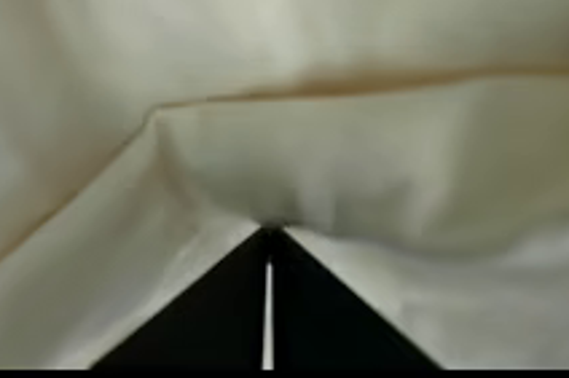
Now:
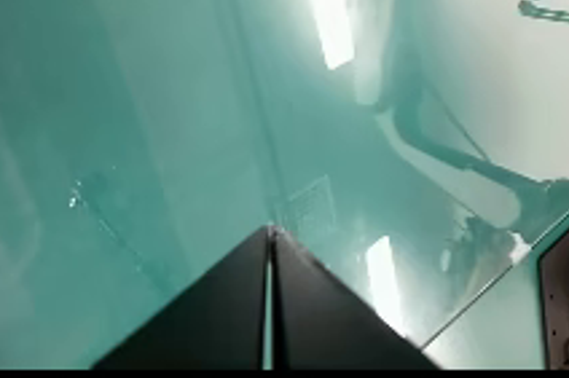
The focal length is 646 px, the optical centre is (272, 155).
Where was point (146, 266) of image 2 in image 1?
out of view
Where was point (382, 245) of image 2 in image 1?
out of view
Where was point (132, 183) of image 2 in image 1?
out of view
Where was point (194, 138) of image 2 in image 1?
out of view
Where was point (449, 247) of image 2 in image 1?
out of view
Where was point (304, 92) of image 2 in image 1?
out of view
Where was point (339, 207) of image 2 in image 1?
out of view
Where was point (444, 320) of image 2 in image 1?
out of view
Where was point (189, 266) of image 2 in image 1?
out of view
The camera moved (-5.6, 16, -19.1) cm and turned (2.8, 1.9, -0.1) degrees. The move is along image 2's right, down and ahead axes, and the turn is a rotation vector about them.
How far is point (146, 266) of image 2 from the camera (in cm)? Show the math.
In image 1: out of view, so can't triangulate
Estimated depth ≈ 36.5 cm
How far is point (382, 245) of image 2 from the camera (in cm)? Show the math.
In image 1: out of view, so can't triangulate
Estimated depth ≈ 49.1 cm
